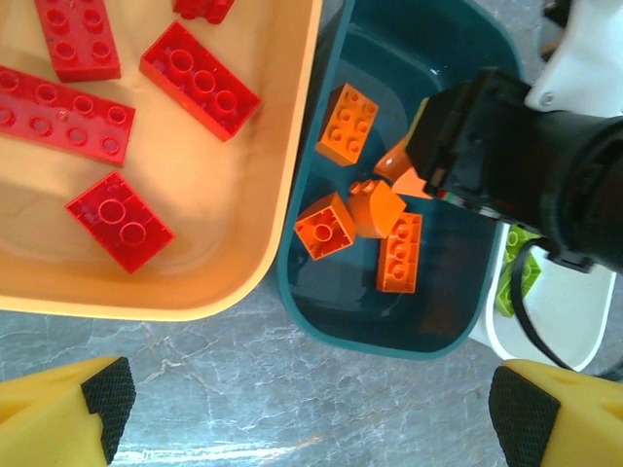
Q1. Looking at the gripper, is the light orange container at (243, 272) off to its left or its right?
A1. left

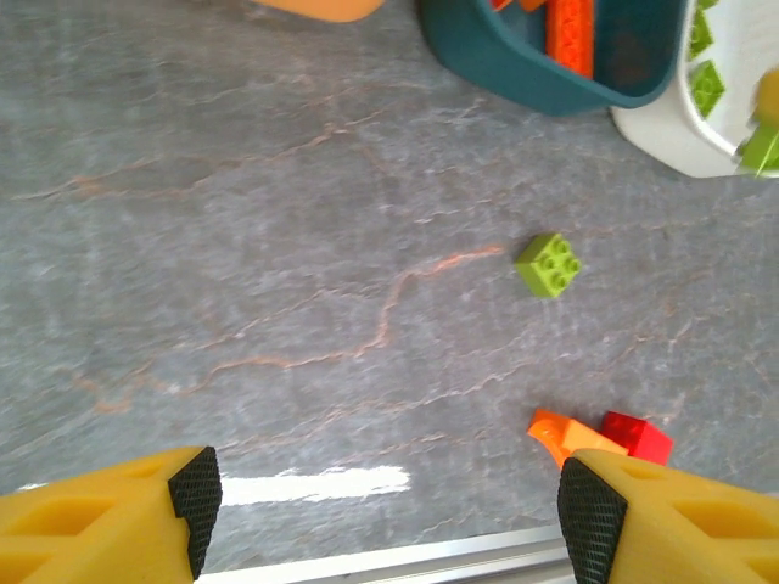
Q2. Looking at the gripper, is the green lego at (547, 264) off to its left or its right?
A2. right

